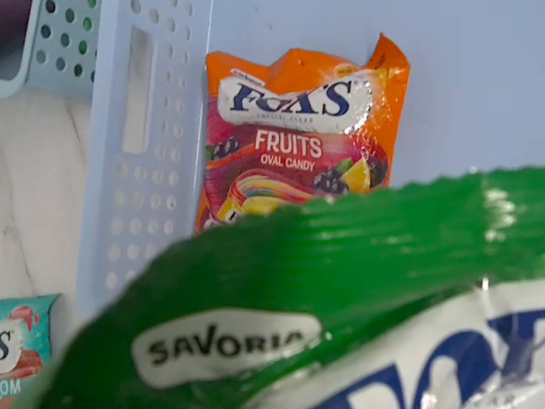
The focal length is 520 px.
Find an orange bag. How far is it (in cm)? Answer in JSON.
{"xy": [301, 118], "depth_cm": 28.0}
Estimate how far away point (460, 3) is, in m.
0.287
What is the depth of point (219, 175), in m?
0.311
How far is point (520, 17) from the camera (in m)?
0.276
